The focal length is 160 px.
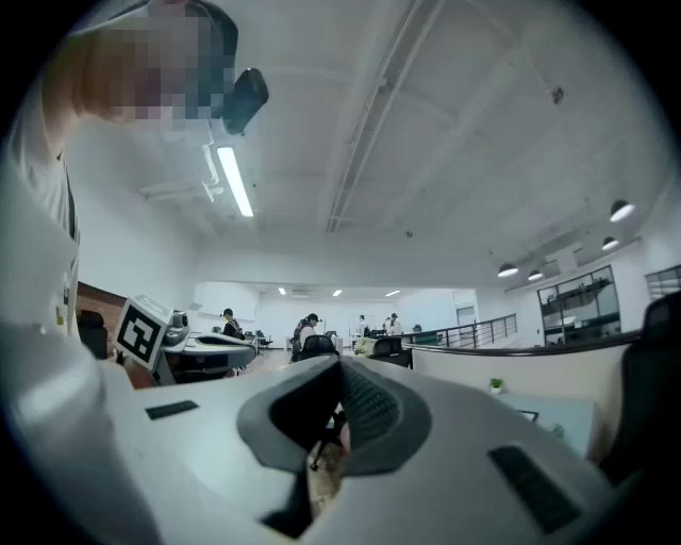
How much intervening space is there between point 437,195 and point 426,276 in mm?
1949

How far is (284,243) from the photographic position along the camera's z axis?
10.767 ft

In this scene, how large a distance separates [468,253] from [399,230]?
8.510 ft

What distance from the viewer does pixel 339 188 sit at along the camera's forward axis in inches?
93.81

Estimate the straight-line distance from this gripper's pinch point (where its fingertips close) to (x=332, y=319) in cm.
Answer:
510.1

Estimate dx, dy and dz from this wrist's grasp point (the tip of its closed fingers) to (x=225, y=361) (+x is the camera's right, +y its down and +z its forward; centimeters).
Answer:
(-14.1, 5.7, 5.6)

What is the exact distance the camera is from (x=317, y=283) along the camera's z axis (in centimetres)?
322.6

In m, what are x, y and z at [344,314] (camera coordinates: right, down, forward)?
(0.082, 1.299, 5.105)

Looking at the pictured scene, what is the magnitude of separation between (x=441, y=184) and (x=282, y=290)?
4.811m

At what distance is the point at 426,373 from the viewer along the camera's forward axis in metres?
1.346

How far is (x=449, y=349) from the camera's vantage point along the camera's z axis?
1.174 meters

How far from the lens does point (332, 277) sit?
10.885ft

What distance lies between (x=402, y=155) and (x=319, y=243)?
2282mm

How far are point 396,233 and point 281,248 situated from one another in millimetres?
2768

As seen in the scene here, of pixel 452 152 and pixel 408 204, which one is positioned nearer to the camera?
pixel 452 152

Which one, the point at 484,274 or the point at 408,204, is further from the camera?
the point at 484,274

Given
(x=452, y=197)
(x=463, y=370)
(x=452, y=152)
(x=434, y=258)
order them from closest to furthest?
(x=463, y=370), (x=452, y=152), (x=452, y=197), (x=434, y=258)

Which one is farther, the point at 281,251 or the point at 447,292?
the point at 447,292

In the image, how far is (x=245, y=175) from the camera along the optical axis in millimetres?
2019

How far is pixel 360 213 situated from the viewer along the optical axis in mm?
3276

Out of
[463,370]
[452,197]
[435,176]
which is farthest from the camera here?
[452,197]

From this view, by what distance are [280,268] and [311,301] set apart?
217.6 cm

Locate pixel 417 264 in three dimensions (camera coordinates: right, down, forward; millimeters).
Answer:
(1901, -249, 3797)

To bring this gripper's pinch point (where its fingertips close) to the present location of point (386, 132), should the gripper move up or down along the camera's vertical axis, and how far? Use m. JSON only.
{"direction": "up", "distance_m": 1.944}

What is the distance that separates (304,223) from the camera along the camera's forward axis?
3349 millimetres

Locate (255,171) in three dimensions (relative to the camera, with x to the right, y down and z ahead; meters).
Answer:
(-1.292, -1.547, 2.012)

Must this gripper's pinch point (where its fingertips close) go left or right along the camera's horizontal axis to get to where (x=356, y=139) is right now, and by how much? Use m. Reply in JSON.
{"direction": "right", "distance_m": 0.188}
